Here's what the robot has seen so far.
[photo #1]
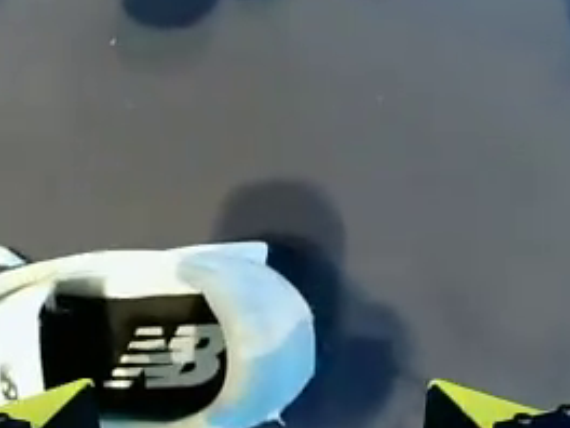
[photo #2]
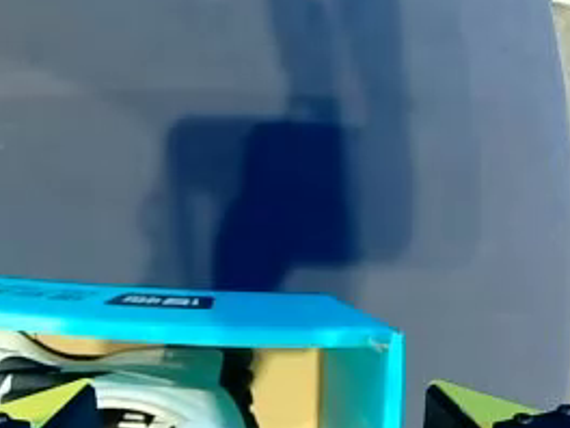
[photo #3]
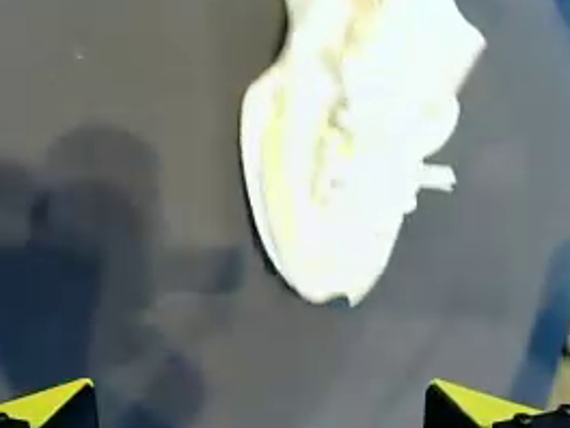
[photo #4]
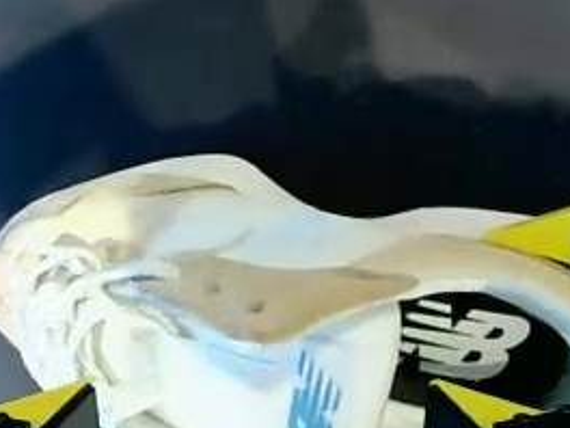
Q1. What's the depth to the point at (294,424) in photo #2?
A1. 12.1 in

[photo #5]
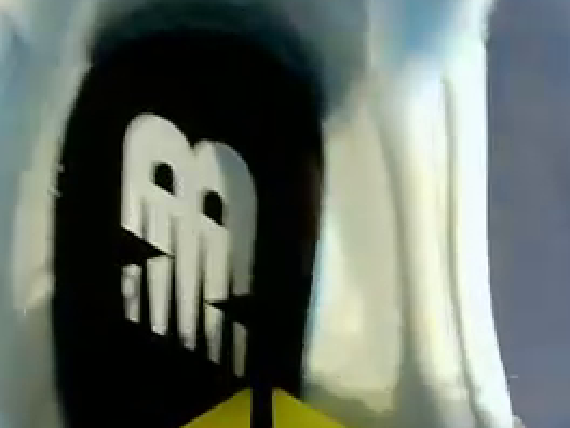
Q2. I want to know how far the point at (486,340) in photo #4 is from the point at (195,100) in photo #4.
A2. 6.5 in

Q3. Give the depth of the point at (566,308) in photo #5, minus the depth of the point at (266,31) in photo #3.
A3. -5.1 in

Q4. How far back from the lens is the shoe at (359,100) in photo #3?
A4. 9.5 in

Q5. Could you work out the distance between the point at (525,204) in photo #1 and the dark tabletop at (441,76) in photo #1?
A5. 3.7 in

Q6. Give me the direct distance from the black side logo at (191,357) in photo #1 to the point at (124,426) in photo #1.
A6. 1.7 in

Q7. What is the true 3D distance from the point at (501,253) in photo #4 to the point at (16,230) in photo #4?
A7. 7.7 in

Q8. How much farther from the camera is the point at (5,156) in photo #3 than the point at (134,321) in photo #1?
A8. 2.1 in

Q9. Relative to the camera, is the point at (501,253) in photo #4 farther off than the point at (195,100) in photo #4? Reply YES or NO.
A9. NO

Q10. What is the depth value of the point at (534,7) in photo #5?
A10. 7.5 in

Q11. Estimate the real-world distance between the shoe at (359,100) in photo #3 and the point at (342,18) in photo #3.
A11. 2.0 in

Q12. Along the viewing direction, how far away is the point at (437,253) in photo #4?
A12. 4.7 in

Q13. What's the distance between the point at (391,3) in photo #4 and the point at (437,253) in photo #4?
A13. 5.0 in

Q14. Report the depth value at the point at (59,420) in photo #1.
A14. 3.1 in

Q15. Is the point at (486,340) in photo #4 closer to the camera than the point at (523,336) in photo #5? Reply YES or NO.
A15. YES

